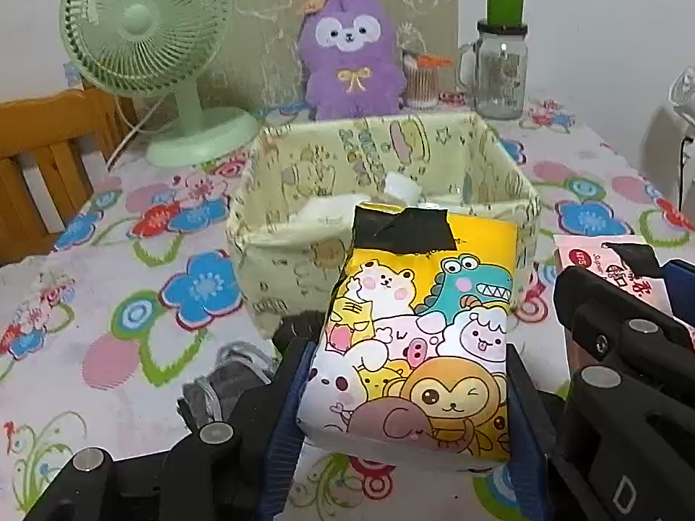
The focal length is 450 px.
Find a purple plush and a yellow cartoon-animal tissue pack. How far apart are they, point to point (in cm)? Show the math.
Purple plush: pixel (348, 38), depth ≈ 57.5 cm
Yellow cartoon-animal tissue pack: pixel (408, 367), depth ≈ 10.2 cm
Difference in the image plane ≈ 31.3 cm
Depth difference = 57.5 - 10.2 = 47.3 cm
Distance = sqrt(difference in the image plane^2 + depth difference^2) = sqrt(31.3^2 + 47.3^2) = 56.7 cm
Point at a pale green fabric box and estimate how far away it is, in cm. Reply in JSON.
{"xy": [287, 266], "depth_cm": 26.6}
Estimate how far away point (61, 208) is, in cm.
69.8
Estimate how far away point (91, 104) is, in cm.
59.1
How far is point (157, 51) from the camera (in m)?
0.419
